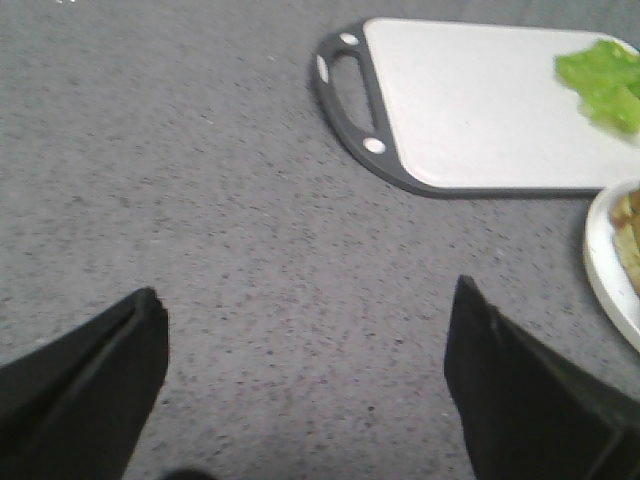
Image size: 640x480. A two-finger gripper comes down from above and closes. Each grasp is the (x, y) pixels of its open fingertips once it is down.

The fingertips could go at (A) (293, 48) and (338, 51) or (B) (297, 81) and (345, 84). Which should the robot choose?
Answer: B

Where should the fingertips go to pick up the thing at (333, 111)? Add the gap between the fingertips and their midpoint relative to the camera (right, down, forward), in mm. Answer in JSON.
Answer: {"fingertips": [[299, 82], [343, 84]], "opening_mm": 36, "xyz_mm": [1, -110, 401]}

